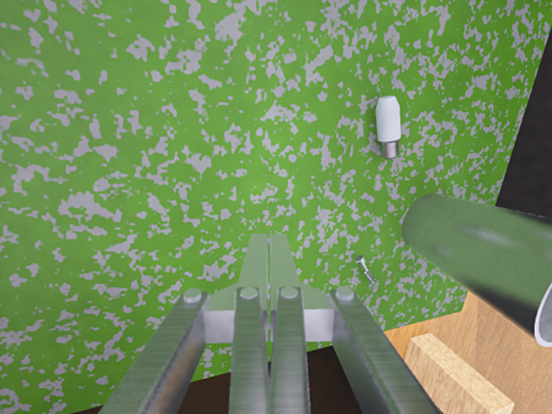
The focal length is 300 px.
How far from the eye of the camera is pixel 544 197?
0.498 meters

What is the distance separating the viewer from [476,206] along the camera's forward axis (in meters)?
0.215

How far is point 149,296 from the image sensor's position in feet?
0.635

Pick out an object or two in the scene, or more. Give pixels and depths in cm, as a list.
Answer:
- plug [388,126]: 20.3 cm
- bolt [360,261]: 24.2 cm
- cup [489,256]: 18.4 cm

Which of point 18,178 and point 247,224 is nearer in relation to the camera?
point 18,178

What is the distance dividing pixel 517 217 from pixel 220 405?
36.5 cm

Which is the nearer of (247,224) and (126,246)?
(126,246)

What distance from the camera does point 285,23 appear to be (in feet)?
0.560

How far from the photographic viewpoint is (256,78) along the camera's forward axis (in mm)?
175

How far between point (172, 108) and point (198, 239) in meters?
0.080

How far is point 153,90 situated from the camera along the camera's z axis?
0.158m

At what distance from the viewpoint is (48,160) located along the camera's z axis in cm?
15.1

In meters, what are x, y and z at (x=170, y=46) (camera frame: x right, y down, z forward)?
(-0.053, -0.081, 0.154)

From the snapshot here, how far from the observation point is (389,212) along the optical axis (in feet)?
0.810

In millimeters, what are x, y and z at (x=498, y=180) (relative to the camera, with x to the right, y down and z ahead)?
(209, -25, 285)

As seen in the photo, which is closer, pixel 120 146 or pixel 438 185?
pixel 120 146

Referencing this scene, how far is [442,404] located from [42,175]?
6.842 feet

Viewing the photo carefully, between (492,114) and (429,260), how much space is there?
0.442 ft
